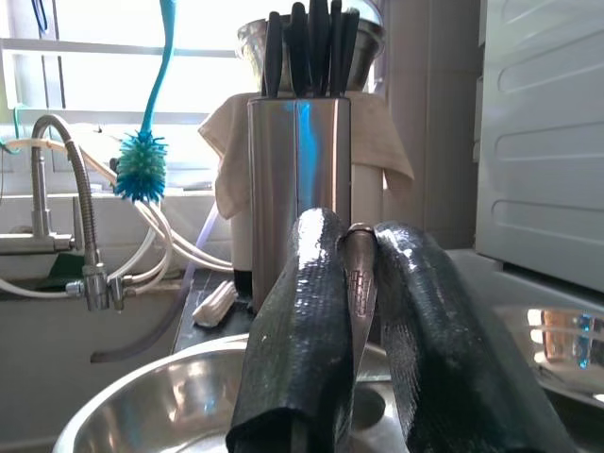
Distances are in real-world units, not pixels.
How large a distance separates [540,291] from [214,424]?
1.265 feet

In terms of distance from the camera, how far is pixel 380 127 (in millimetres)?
506

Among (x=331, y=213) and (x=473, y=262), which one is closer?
(x=331, y=213)

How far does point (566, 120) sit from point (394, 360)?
435 mm

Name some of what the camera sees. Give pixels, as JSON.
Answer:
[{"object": "knife block", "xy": [298, 178]}]

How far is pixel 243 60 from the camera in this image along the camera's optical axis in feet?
1.797

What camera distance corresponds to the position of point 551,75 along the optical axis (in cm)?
41.2

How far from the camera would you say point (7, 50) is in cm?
56.1

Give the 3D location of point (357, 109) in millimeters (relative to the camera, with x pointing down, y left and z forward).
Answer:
(-142, -72, 498)

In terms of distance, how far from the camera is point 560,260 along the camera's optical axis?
0.409m

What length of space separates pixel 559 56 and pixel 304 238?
18.00 inches

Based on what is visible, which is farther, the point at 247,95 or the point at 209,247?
the point at 209,247

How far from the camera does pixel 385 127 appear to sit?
50.8cm

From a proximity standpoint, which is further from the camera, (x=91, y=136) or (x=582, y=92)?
(x=91, y=136)

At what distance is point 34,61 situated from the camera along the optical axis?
2.043 feet

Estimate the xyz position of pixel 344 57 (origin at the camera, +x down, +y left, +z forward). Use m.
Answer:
(-0.167, -0.044, 0.392)

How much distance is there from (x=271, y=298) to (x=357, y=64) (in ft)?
1.566

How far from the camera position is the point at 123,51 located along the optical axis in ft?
1.925
